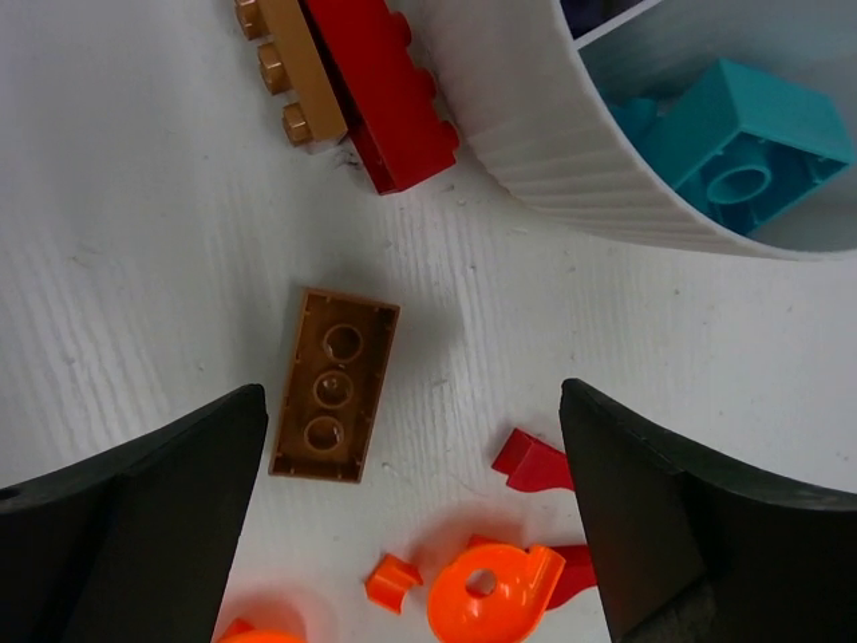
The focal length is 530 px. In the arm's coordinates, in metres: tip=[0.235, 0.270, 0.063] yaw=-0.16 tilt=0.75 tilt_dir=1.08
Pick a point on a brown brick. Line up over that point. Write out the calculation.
Brown brick: at (332, 386)
Where the gripper would land: (388, 367)
Gap right in the picture ≈ -0.019 m
Gap up in the picture ≈ -0.006 m
Picture right, in the arm's axes = (cos(yaw), sin(yaw)) = (cos(-0.16), sin(-0.16)) = (0.987, -0.159)
Picture up, in the arm's axes = (-sin(yaw), cos(yaw)) = (0.159, 0.987)
Move = gap right × picture right + gap up × picture up = -0.019 × (0.987, -0.159) + (-0.006) × (0.159, 0.987) = (-0.020, -0.003) m
Target = tip + move = (0.235, 0.270) + (-0.020, -0.003) = (0.215, 0.267) m
Distance to move = √((-0.020)² + (-0.003)²) = 0.02022 m
Lined up before moving (within 0.02 m)? 0.02022 ≥ 0.02, so no
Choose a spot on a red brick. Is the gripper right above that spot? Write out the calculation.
Red brick: at (388, 94)
Where the gripper would land: (388, 367)
Gap right in the picture ≈ -0.003 m
Gap up in the picture ≈ 0.082 m
Picture right, in the arm's axes = (cos(yaw), sin(yaw)) = (cos(-0.16), sin(-0.16)) = (0.987, -0.159)
Picture up, in the arm's axes = (-sin(yaw), cos(yaw)) = (0.159, 0.987)
Move = gap right × picture right + gap up × picture up = -0.003 × (0.987, -0.159) + 0.082 × (0.159, 0.987) = (0.010, 0.081) m
Target = tip + move = (0.235, 0.270) + (0.010, 0.081) = (0.245, 0.351) m
Distance to move = √(0.010² + 0.081²) = 0.082 m
Lined up (within 0.02 m)? 0.082 ≥ 0.02, so no
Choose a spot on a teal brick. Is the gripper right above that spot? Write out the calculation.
Teal brick: at (743, 148)
Where the gripper would land: (388, 367)
Gap right in the picture ≈ 0.060 m
Gap up in the picture ≈ 0.061 m
Picture right, in the arm's axes = (cos(yaw), sin(yaw)) = (cos(-0.16), sin(-0.16)) = (0.987, -0.159)
Picture up, in the arm's axes = (-sin(yaw), cos(yaw)) = (0.159, 0.987)
Move = gap right × picture right + gap up × picture up = 0.060 × (0.987, -0.159) + 0.061 × (0.159, 0.987) = (0.069, 0.051) m
Target = tip + move = (0.235, 0.270) + (0.069, 0.051) = (0.304, 0.321) m
Distance to move = √(0.069² + 0.051²) = 0.086 m
Lined up (within 0.02 m)? 0.086 ≥ 0.02, so no
